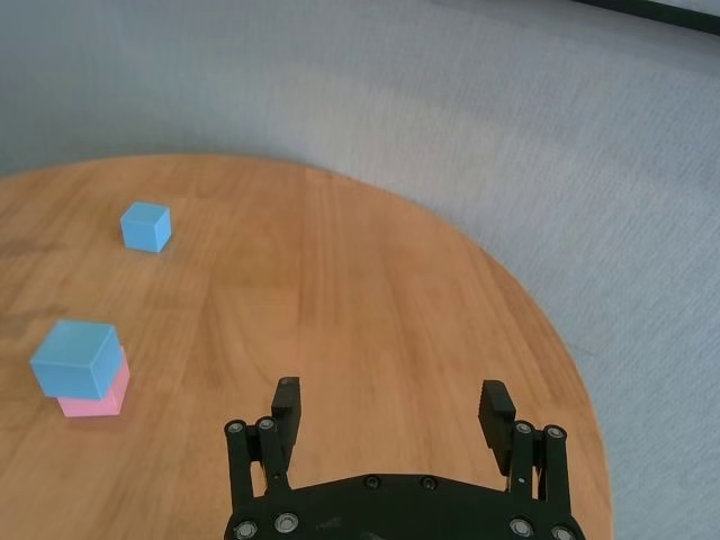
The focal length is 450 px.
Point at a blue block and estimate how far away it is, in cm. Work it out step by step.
Position in the image: (75, 362)
Opposite edges: (74, 398), (78, 321)
Size in pixels = √((78 - 74)² + (398 - 321)²) = 77 px
Actual size ≈ 4.1 cm
Distance = focal length · actual size / size in pixels = 450 · 4.1 / 77 = 24.0 cm
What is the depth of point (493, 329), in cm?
38.8
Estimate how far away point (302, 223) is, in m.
0.47
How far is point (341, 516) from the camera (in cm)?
10.4
